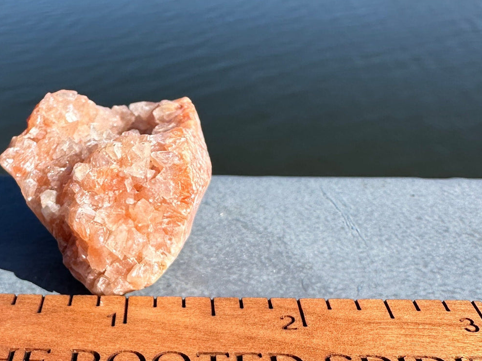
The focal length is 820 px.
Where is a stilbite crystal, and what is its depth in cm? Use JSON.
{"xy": [112, 185], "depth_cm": 12.2}
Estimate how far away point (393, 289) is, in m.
0.130
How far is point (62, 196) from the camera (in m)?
0.123
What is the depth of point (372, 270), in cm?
13.4
